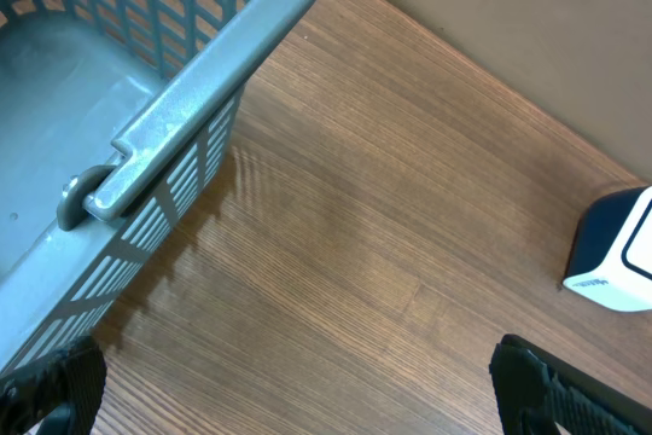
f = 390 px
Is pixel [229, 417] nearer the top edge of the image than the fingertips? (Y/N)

N

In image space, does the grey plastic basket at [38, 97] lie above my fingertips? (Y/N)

Y

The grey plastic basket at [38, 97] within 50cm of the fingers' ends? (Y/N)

Y

